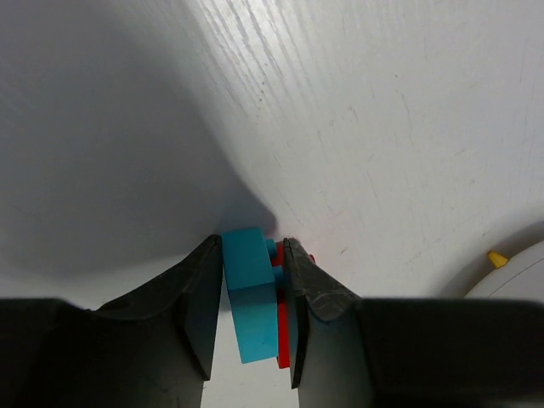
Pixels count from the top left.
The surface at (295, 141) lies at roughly 0.13 m from the camera.
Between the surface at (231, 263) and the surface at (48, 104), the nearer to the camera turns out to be the surface at (48, 104).
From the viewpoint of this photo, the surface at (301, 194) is 0.15 m away.
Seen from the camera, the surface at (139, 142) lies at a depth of 0.11 m.
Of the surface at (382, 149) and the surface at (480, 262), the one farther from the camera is the surface at (480, 262).
